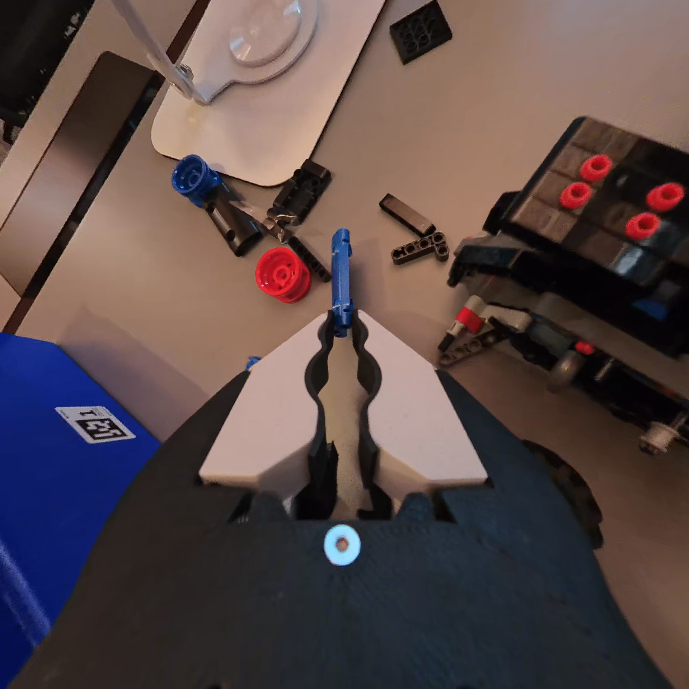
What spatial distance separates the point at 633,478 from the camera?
129 mm

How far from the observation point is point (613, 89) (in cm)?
15.3

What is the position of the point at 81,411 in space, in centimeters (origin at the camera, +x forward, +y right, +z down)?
(19.1, -17.4, 4.4)

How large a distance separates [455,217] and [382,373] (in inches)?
4.91

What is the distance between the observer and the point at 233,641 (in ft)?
0.130

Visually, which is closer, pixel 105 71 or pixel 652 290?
pixel 652 290

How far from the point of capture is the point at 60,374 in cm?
21.7

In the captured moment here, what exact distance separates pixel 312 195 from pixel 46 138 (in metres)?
0.345

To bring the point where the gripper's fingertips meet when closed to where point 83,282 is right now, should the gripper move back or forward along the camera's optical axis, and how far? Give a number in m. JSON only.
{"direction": "forward", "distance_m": 0.110}

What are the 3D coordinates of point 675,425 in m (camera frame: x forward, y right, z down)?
(0.092, 0.106, 0.026)

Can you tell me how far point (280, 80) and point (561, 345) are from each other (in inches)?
10.35

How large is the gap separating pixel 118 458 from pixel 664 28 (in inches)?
14.86

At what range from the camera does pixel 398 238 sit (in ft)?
0.585

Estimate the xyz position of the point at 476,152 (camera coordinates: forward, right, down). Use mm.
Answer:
(171, 78, -113)

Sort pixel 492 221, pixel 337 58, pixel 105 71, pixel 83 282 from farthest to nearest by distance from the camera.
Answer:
1. pixel 105 71
2. pixel 83 282
3. pixel 337 58
4. pixel 492 221

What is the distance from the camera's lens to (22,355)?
0.696 ft

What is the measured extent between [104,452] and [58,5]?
1312 millimetres

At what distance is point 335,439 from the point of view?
0.173m

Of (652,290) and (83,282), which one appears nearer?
(652,290)

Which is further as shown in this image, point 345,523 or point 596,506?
point 596,506

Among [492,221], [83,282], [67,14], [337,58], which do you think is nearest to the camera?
[492,221]

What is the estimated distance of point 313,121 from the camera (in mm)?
205

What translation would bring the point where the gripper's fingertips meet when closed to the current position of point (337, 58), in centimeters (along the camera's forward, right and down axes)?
(5.4, -0.5, -18.9)

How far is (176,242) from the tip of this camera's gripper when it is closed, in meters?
0.172

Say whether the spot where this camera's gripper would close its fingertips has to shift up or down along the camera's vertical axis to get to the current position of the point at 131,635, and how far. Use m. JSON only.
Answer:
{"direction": "down", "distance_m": 0.056}

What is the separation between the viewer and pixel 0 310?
0.293 metres

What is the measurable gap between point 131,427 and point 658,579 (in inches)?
11.71
